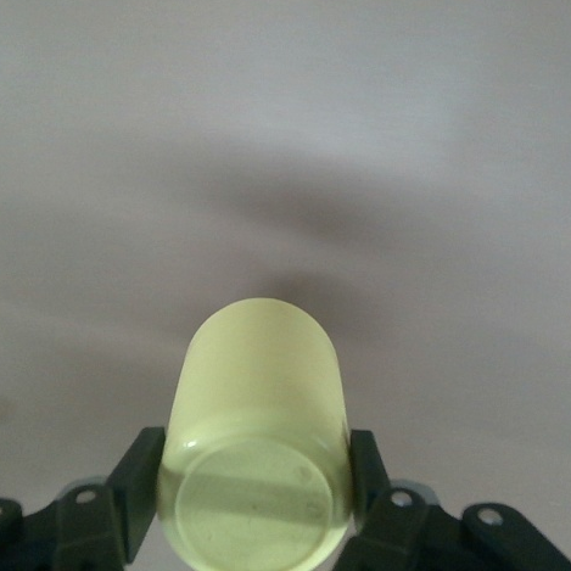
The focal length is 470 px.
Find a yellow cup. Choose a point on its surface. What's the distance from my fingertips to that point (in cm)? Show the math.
Where the fingertips would meet: pixel (260, 452), depth ≈ 16.4 cm
Yellow cup: pixel (255, 472), depth ≈ 13.3 cm
Forward = object depth − fingertip depth = 13.3 − 16.4 = -3.1 cm
Right of the fingertips ≈ 0.0 cm
Down from the fingertips ≈ -0.5 cm
Distance = √(forward² + right² + down²) = √((-3.1)² + 0.0² + (-0.5)²) = 3.1 cm
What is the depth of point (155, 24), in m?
0.292
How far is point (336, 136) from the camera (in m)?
0.301
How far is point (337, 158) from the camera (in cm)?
30.4
